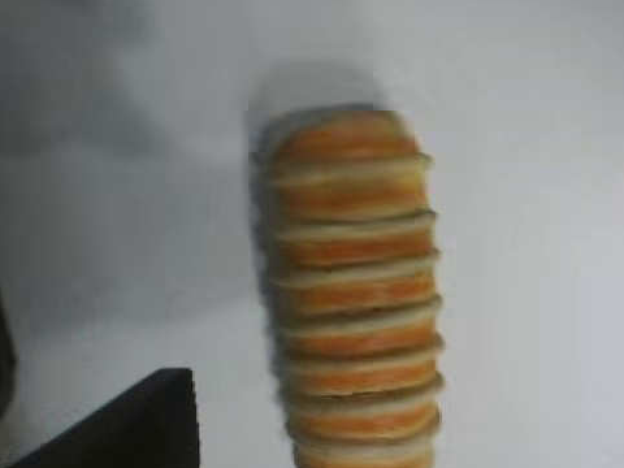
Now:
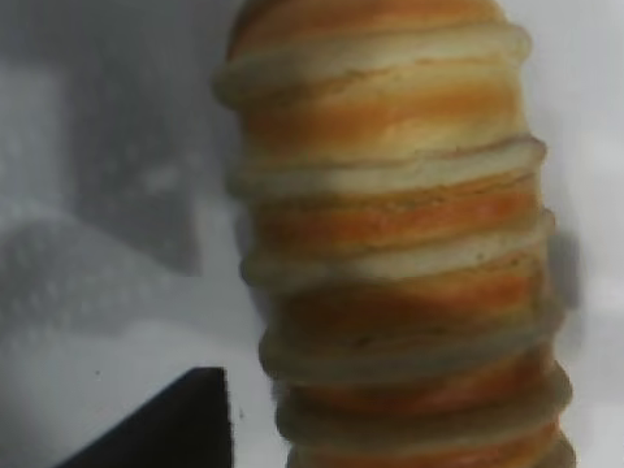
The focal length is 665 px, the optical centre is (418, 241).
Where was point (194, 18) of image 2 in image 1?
[233, 75]
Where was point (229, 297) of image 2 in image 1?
[249, 267]
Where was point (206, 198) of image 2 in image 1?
[236, 197]
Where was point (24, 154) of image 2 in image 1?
[107, 163]
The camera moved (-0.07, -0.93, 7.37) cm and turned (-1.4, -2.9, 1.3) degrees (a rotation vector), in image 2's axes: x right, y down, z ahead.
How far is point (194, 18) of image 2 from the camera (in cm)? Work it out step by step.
Same point in image 1: (233, 75)
Lens distortion: small
Without the rotation = (233, 75) rotated by (1.4, 2.9, -1.3) degrees = (264, 64)
Shift in x = 264 - 194 = 70 px
Pixels from centre = 264 - 418 = -154 px
Depth = (focal length × move right - pixels from centre × move ahead) / shift = (665 × (-0.07) - (-154) × 7.37) / 70 = (-46.55 - (-1134.98)) / 70 = 1088.43 / 70 = 15.5 cm
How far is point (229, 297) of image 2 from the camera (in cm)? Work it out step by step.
Same point in image 1: (249, 267)
Lens distortion: small
Without the rotation = (249, 267) rotated by (1.4, 2.9, -1.3) degrees = (285, 254)
Shift in x = 285 - 229 = 56 px
Pixels from centre = 285 - 418 = -133 px
Depth = (focal length × move right - pixels from centre × move ahead) / shift = (665 × (-0.07) - (-133) × 7.37) / 56 = (-46.55 - (-980.21)) / 56 = 933.66 / 56 = 16.7 cm
